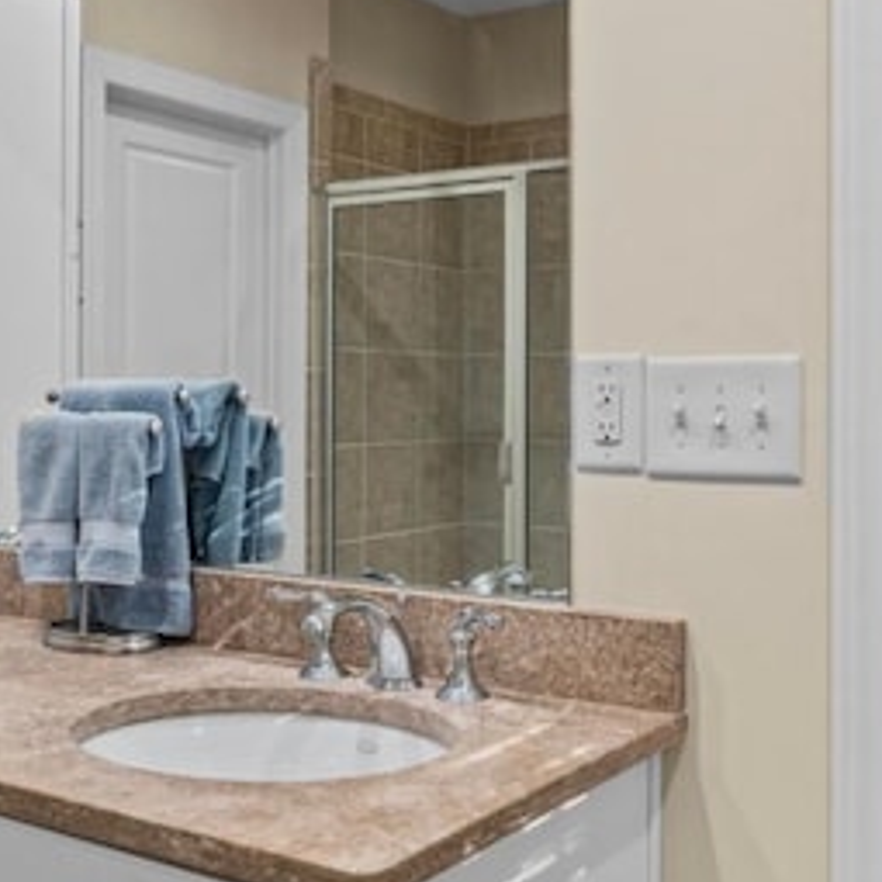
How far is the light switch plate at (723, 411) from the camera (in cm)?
136.6
